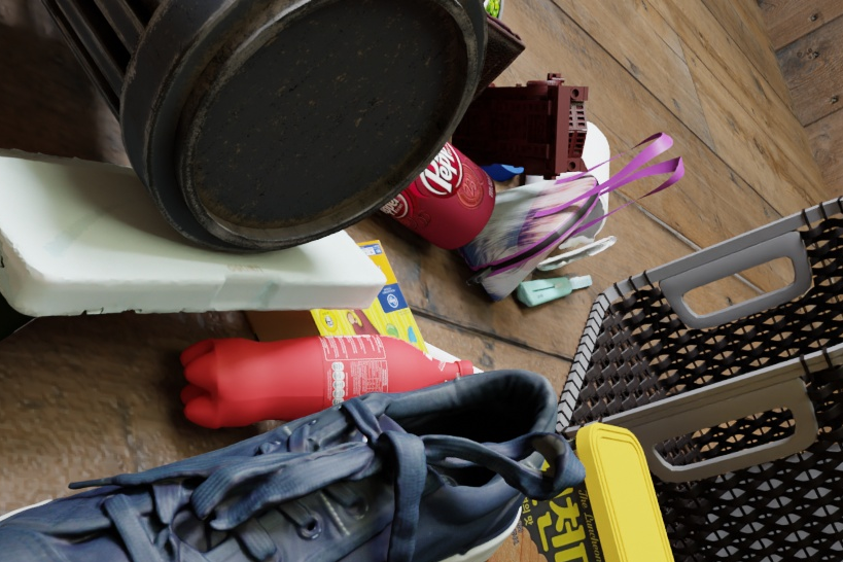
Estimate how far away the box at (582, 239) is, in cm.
83.0
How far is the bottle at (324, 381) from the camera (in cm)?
45.7
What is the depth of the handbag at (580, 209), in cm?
70.7
